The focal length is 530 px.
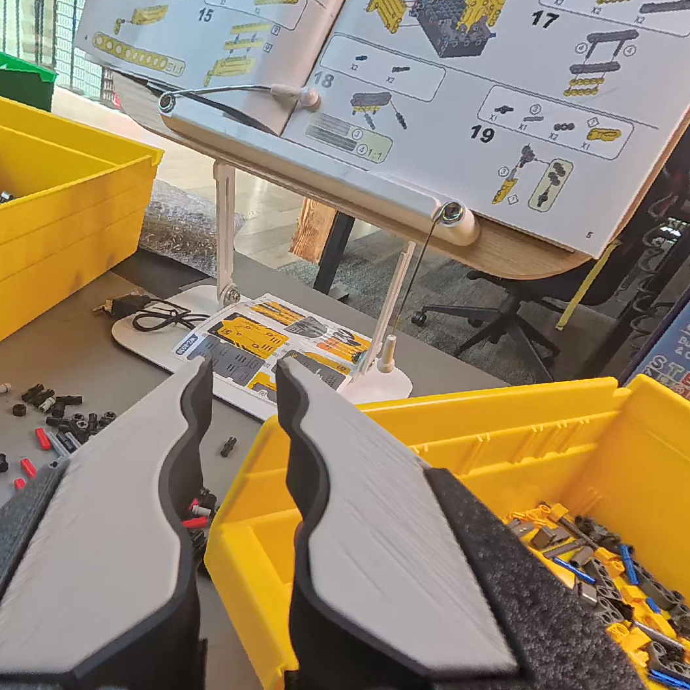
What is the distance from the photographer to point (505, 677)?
0.062m

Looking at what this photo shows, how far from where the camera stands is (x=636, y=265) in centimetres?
225.5

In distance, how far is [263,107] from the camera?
1.066 ft

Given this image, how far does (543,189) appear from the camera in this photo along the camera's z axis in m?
0.301

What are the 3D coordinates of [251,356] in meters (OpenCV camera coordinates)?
(-0.078, 0.012, 0.408)

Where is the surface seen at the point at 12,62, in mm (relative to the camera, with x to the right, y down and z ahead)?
(-466, -382, 707)

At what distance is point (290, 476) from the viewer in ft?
0.367

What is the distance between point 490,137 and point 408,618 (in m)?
0.286

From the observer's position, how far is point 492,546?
81mm

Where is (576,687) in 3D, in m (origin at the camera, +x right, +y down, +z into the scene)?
(0.026, 0.041, 0.062)

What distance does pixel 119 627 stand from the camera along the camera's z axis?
0.192ft

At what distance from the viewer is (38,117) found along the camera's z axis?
19.50 inches

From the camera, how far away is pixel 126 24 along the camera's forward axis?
0.363 metres
